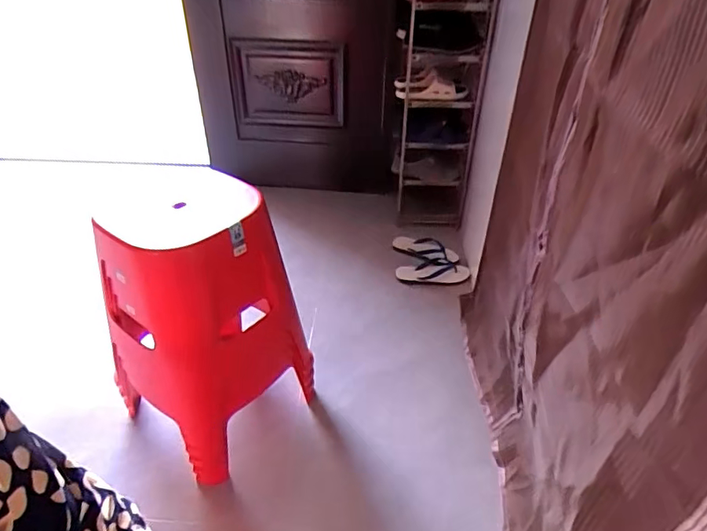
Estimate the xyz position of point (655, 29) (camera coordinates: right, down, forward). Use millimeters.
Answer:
(322, -251, 520)

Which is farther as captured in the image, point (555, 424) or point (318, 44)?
point (318, 44)

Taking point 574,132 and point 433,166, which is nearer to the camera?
point 574,132

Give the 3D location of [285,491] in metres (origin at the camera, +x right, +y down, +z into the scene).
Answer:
(-0.154, 0.509, 1.103)

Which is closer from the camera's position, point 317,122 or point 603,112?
point 603,112

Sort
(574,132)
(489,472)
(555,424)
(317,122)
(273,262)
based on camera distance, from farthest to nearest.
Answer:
(317,122)
(489,472)
(273,262)
(555,424)
(574,132)

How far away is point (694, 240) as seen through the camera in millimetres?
487

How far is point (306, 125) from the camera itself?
2017 mm

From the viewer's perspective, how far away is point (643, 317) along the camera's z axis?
1.906 feet

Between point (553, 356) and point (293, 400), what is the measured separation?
67.9 centimetres

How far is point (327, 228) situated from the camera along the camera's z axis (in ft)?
6.187

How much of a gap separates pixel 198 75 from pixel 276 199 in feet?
1.912

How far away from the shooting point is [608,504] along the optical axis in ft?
2.062

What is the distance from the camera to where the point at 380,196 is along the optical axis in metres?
2.085

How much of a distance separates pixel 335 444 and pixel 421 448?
0.696 ft

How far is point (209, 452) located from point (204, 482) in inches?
4.17

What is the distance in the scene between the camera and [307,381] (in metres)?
1.253

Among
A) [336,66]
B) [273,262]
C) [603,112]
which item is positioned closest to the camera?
[603,112]

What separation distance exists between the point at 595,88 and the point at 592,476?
0.525m

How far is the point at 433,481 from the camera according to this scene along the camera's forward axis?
112.4cm

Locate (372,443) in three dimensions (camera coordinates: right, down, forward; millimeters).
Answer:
(47, 441, 1213)

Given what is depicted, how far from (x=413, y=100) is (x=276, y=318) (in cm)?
104.5

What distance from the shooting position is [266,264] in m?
0.962
